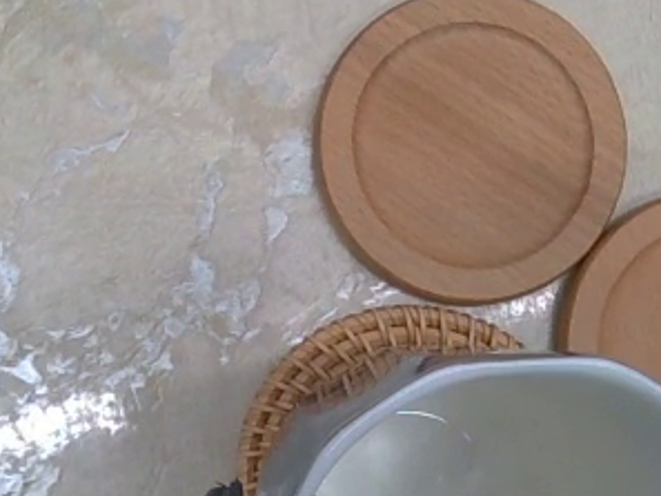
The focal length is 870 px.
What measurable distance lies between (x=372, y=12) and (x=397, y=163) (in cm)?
4.5

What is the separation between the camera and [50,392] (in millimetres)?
240

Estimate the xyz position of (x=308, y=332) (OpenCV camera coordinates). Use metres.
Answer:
(-0.006, 0.025, 0.249)

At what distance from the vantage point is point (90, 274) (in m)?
0.245

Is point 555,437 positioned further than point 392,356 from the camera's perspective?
No

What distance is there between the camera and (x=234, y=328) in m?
0.247

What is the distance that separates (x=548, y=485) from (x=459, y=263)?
10.0 centimetres

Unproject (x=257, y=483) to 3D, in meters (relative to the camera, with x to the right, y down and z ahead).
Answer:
(-0.020, 0.066, 0.236)

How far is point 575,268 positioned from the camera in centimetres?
25.9

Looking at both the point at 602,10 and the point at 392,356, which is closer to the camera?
the point at 392,356

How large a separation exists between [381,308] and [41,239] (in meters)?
0.098

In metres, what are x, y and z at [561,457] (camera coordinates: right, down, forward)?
(0.041, 0.037, 0.152)

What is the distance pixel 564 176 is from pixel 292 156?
0.078m

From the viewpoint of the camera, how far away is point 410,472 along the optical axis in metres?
0.181

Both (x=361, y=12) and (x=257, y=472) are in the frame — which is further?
(x=361, y=12)

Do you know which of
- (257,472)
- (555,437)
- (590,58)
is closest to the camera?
(555,437)

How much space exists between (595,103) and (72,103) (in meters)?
0.149

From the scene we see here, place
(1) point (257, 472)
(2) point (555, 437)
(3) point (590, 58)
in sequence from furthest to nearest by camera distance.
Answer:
(3) point (590, 58), (1) point (257, 472), (2) point (555, 437)

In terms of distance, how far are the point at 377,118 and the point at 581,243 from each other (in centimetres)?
6.9

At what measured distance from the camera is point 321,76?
0.845 ft

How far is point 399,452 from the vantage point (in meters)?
0.181

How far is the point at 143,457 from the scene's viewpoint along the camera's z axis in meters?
0.240

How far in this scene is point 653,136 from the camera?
0.266 meters
